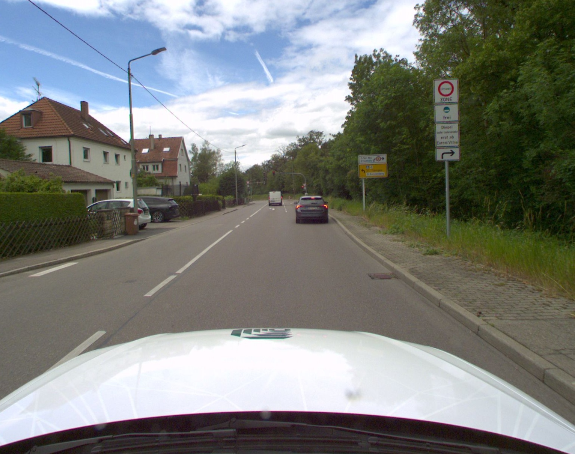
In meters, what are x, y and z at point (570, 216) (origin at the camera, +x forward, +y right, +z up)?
(16.17, 11.55, 0.52)

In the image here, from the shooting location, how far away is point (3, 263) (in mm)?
8609

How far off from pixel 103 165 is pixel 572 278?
3578 centimetres

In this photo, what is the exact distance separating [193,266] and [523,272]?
247 inches

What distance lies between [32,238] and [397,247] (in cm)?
1058

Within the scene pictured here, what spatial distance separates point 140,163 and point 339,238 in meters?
52.3

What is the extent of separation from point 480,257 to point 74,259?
9536 mm

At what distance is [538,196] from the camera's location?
1491cm

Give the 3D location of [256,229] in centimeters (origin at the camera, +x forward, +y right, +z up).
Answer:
(1714, -153, -7)

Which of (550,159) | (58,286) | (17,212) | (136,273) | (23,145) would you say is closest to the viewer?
(58,286)

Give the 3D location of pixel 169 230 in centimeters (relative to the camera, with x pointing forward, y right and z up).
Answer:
(1809, -605, -14)

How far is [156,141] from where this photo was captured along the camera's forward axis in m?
62.0

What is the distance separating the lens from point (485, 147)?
19.3 meters

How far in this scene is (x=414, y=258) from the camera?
850cm

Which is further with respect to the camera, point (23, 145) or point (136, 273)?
point (23, 145)

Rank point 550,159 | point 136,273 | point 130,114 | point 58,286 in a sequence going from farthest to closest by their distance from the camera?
point 130,114 > point 550,159 > point 136,273 > point 58,286

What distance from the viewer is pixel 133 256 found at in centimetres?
1004

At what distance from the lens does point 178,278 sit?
720 centimetres

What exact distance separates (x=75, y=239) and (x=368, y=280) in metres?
9.75

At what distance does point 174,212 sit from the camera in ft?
75.5

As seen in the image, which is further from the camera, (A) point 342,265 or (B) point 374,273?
(A) point 342,265

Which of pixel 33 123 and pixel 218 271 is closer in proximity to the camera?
pixel 218 271

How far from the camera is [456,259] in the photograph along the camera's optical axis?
8085 mm
